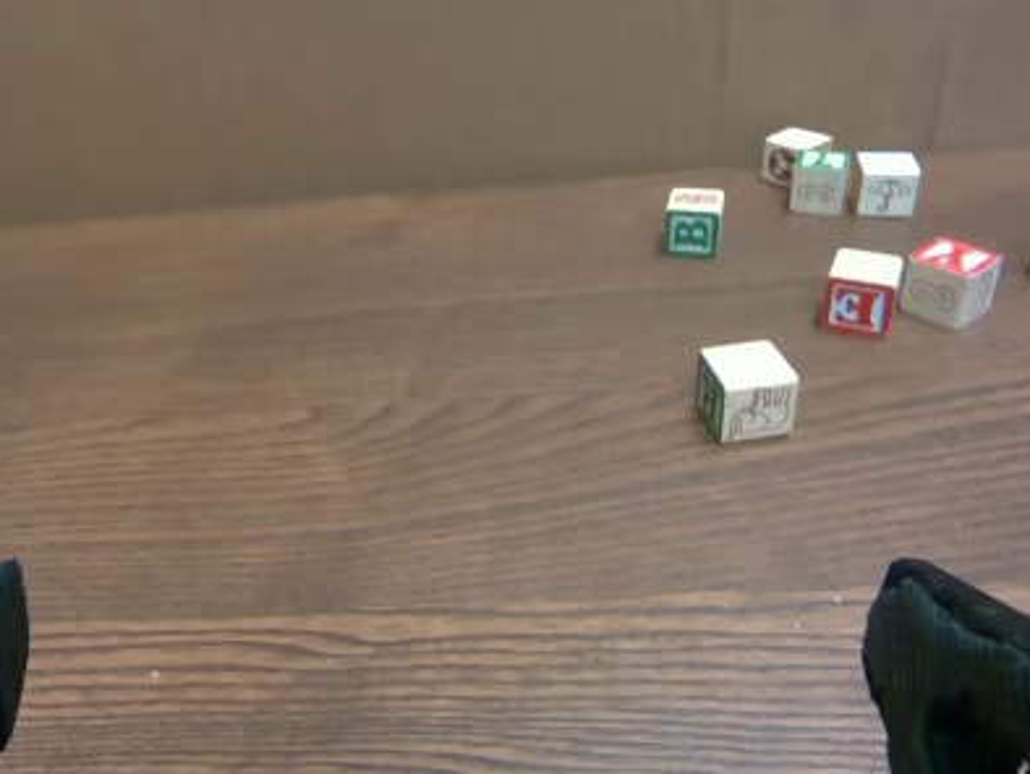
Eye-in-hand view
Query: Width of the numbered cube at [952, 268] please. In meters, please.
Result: 0.040 meters
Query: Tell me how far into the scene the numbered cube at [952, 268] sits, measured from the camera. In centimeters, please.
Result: 39.5 centimeters
